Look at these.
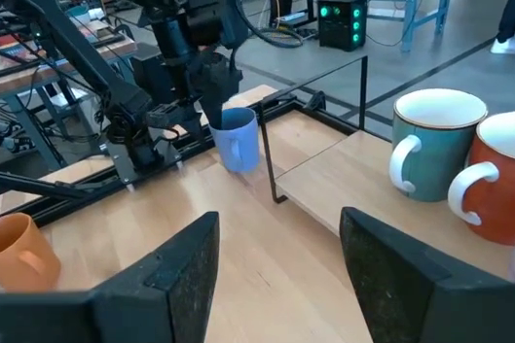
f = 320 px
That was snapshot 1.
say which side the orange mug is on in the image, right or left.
left
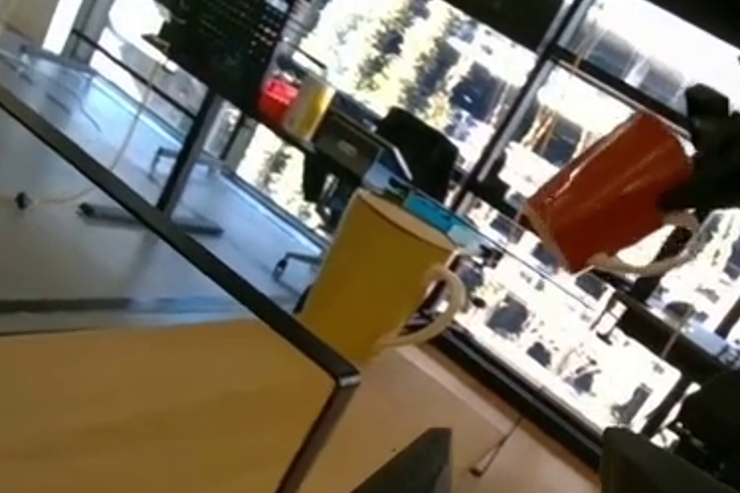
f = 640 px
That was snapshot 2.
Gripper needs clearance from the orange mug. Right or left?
left
